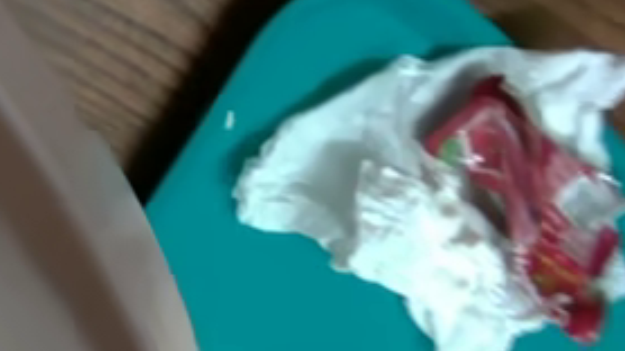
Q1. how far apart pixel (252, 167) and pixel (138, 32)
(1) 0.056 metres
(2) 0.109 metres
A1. 1

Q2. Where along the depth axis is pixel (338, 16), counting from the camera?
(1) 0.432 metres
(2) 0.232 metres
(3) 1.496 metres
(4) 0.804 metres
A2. 2

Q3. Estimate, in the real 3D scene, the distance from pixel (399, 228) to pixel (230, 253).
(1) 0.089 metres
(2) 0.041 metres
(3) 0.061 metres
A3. 3

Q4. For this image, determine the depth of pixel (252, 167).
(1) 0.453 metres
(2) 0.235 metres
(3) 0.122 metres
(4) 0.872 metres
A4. 2

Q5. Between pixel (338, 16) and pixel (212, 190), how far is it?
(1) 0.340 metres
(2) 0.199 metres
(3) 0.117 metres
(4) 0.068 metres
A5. 4

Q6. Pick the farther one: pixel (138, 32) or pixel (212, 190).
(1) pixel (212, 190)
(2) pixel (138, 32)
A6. 1

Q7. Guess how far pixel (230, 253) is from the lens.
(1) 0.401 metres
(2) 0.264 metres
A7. 2

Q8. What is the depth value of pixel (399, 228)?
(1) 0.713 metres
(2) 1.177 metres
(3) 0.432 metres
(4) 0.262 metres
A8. 4

